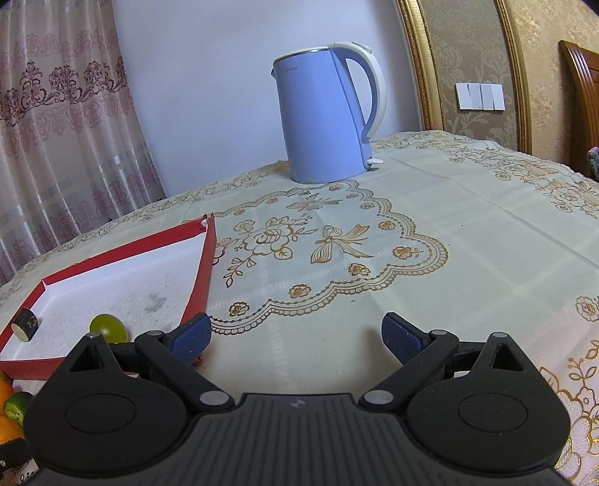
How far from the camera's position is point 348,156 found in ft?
1.423

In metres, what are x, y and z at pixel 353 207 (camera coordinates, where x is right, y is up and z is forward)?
(0.068, 0.050, 0.330)

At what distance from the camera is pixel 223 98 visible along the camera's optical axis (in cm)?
99.8

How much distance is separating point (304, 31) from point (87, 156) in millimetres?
1007

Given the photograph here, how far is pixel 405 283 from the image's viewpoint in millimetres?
200

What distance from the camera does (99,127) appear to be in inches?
37.06

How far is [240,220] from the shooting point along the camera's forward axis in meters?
0.382

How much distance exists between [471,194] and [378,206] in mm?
127

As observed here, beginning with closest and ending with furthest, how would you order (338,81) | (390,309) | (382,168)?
(390,309) < (338,81) < (382,168)

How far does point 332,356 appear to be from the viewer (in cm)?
16.1

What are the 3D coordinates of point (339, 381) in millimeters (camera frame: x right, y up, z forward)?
(24, -74, 143)

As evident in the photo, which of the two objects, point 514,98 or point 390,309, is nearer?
point 390,309

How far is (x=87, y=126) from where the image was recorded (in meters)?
0.892

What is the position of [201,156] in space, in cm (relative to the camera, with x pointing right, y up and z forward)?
(-42.8, 41.4, 115.9)

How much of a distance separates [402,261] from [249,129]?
39.71 inches

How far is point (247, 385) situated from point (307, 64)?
1.403 feet

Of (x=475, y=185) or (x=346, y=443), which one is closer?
(x=346, y=443)

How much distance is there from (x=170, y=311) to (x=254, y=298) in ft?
0.268

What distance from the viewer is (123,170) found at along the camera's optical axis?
1.102 metres

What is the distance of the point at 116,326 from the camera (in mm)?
188

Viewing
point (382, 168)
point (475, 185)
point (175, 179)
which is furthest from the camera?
point (175, 179)

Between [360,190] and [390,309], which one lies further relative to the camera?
[360,190]

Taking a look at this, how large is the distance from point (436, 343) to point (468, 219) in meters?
0.229
